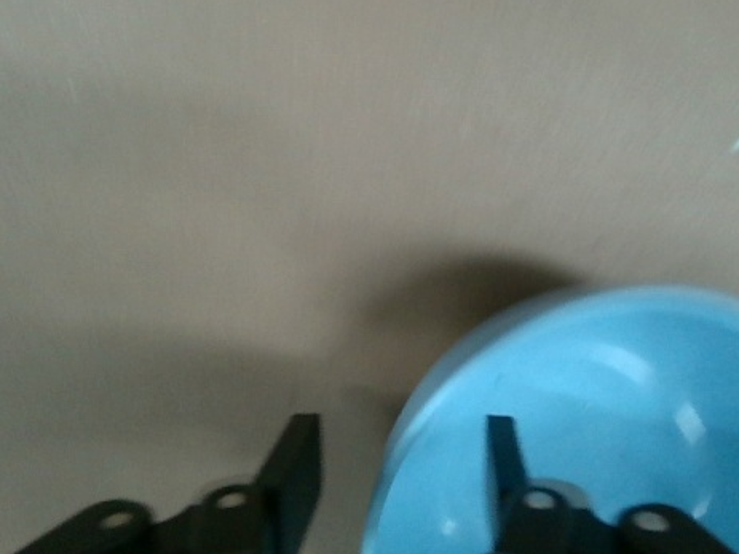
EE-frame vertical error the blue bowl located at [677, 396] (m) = 0.012 up
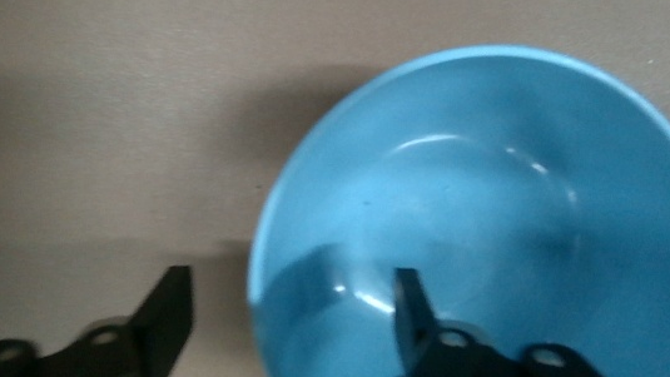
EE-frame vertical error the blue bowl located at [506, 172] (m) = 0.043 up
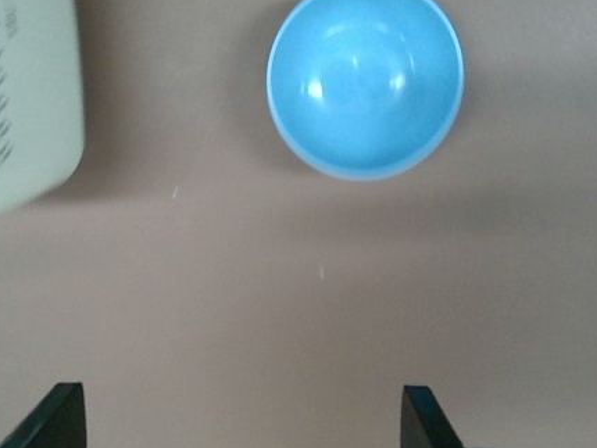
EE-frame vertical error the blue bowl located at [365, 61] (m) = 0.155 up
